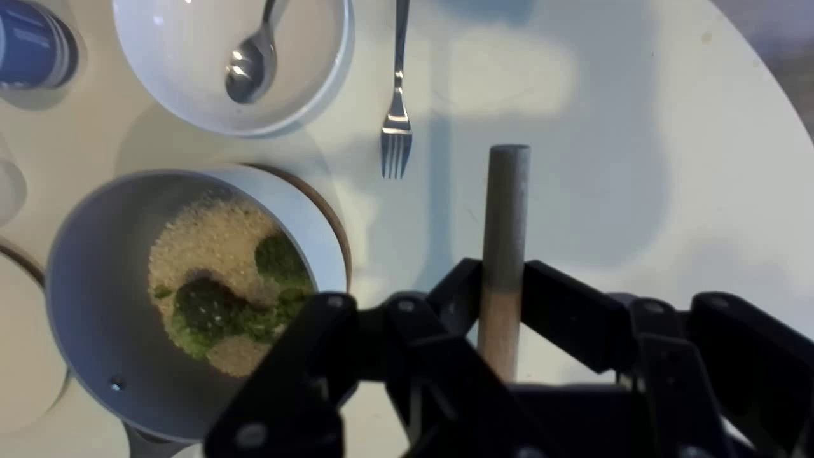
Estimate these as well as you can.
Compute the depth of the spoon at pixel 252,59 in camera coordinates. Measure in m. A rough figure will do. ~0.38 m
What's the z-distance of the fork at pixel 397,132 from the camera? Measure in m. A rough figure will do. ~0.40 m
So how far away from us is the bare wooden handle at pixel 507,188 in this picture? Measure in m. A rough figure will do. ~0.15 m
